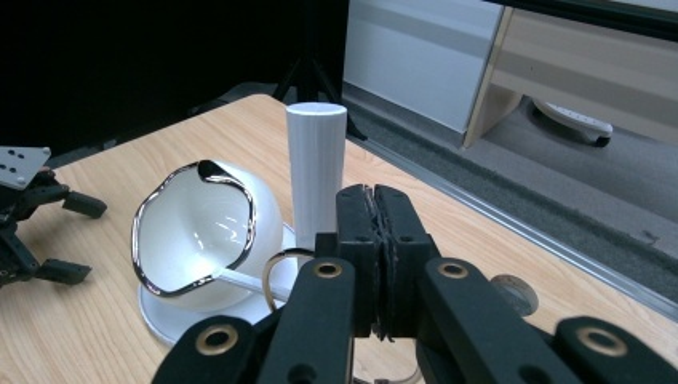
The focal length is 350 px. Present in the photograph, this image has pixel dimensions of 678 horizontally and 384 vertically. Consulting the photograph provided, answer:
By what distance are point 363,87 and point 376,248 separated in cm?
185.3

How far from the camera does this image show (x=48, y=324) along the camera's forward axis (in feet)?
1.06

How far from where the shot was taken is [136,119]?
121.3 cm

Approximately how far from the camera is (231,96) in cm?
156.9

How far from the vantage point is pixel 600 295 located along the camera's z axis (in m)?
0.36

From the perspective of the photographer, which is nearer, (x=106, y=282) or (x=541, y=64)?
(x=106, y=282)

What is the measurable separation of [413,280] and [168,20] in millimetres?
1320

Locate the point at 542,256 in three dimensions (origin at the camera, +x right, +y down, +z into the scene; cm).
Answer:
(23.7, 7.6, 40.1)

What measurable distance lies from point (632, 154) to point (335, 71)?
143.8cm

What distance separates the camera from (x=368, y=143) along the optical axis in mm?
1616

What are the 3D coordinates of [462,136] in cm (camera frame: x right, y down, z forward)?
(56.2, -24.7, 156.8)

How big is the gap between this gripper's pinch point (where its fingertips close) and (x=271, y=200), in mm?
209

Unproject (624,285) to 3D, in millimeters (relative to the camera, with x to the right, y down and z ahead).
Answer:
(884, 291, 1066)

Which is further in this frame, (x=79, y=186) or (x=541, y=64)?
(x=541, y=64)

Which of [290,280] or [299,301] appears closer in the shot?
[299,301]

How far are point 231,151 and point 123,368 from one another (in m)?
0.32

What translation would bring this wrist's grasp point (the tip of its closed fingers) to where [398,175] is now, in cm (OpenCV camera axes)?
(7.9, -3.0, 39.2)

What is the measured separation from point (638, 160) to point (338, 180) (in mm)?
1983

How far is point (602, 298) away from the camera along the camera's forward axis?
0.36m

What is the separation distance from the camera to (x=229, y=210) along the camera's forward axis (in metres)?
0.35

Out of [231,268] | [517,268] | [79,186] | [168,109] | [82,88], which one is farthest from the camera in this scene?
[168,109]

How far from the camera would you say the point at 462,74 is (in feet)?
4.69

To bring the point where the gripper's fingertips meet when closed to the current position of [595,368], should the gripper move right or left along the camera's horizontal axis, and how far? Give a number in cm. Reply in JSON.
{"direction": "right", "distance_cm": 2.8}

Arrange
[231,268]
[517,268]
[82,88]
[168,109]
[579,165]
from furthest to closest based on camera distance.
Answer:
[579,165] → [168,109] → [82,88] → [517,268] → [231,268]

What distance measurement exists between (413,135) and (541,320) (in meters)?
1.40

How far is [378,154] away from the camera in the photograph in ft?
5.11

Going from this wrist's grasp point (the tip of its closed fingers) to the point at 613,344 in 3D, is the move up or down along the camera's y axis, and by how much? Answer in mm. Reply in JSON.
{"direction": "down", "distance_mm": 17}
